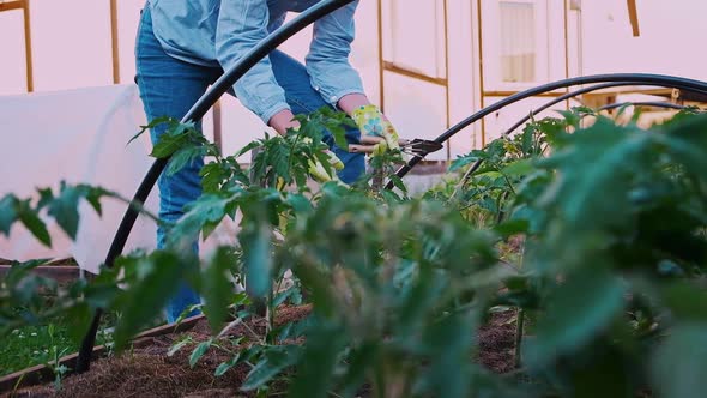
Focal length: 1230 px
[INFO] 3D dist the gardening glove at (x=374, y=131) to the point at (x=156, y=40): 0.83 m
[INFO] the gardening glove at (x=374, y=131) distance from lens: 3.25 m
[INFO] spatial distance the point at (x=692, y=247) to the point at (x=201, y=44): 2.08 m
